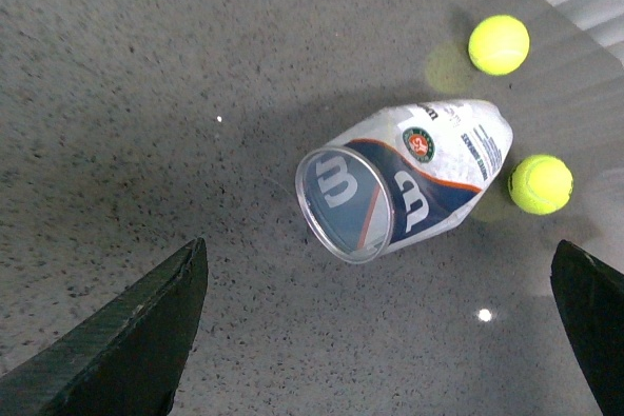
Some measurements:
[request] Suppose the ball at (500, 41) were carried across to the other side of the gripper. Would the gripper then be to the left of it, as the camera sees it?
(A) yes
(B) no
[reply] B
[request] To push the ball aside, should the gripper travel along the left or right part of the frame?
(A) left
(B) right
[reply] B
